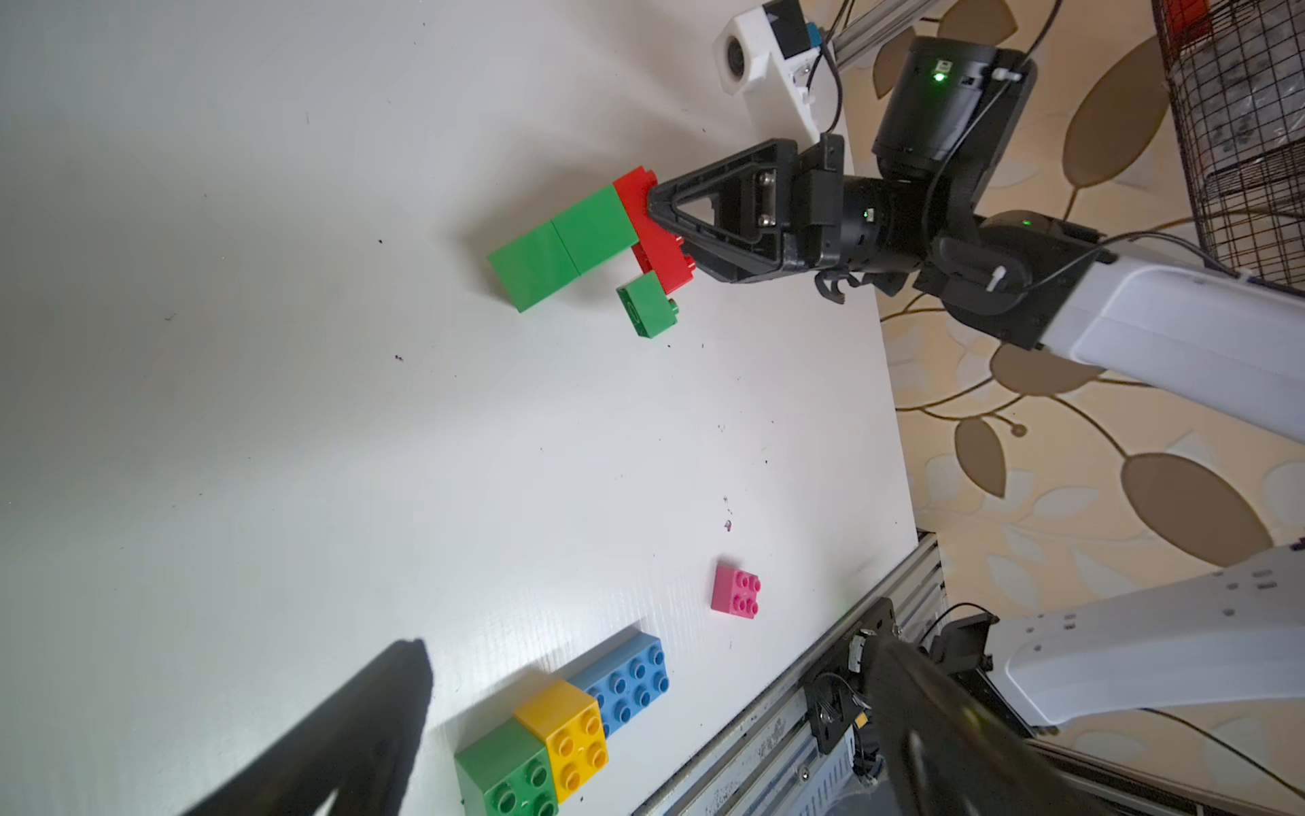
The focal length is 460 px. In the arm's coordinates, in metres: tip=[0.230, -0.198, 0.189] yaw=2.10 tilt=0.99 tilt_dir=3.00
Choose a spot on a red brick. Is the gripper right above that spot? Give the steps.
Red brick: pixel (660, 246)
Where the gripper would land: (405, 588)
Offset right in the picture ≈ 0.098 m
Offset up in the picture ≈ 0.177 m
Picture right, in the arm's axes = (cos(yaw), sin(yaw)) = (cos(2.10), sin(2.10)) = (-0.505, 0.863)
Picture up, in the arm's axes = (-sin(yaw), cos(yaw)) = (-0.863, -0.505)
Move = offset right · picture right + offset up · picture up = 0.098 · (-0.505, 0.863) + 0.177 · (-0.863, -0.505) = (-0.202, -0.005) m
Target = tip + move = (0.230, -0.198) + (-0.202, -0.005) = (0.028, -0.203) m
Distance to move = √((-0.202)² + (-0.005)²) = 0.202 m
Lined up (within 0.02 m)? 0.202 ≥ 0.02, so no
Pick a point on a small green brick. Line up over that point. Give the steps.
Small green brick: pixel (648, 304)
Where the gripper would land: (405, 588)
Offset right in the picture ≈ 0.096 m
Offset up in the picture ≈ 0.144 m
Picture right, in the arm's axes = (cos(yaw), sin(yaw)) = (cos(2.10), sin(2.10)) = (-0.505, 0.863)
Picture up, in the arm's axes = (-sin(yaw), cos(yaw)) = (-0.863, -0.505)
Move = offset right · picture right + offset up · picture up = 0.096 · (-0.505, 0.863) + 0.144 · (-0.863, -0.505) = (-0.173, 0.010) m
Target = tip + move = (0.230, -0.198) + (-0.173, 0.010) = (0.057, -0.188) m
Distance to move = √((-0.173)² + 0.010²) = 0.173 m
Lined up already (within 0.02 m)? 0.173 ≥ 0.02, so no
